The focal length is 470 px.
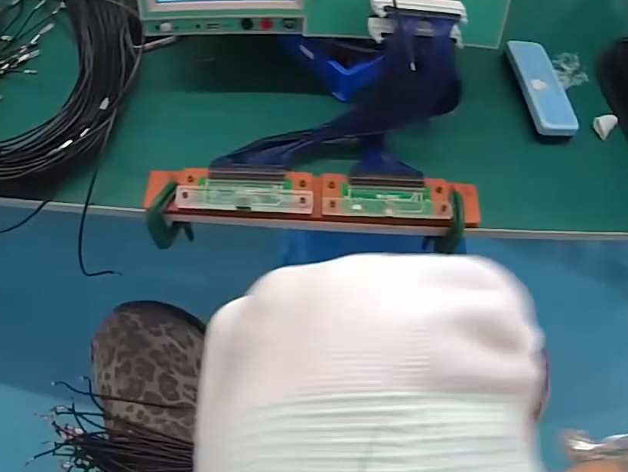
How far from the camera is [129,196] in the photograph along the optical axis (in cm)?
49.1

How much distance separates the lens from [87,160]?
47.3 cm

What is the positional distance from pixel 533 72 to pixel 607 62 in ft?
0.628

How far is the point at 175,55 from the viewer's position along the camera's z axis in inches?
22.79

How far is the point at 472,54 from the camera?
59.1cm

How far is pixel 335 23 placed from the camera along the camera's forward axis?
47.4cm

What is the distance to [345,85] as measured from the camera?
0.525m

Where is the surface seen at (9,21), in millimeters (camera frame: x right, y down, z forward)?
(-490, -342, 585)

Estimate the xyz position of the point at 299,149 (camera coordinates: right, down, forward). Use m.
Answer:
(-0.015, -0.093, 0.504)

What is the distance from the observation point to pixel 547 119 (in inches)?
21.06

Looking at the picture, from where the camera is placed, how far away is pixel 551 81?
0.567 meters

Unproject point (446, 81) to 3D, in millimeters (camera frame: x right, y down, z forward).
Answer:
(141, -155, 456)

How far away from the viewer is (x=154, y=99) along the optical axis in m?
0.548
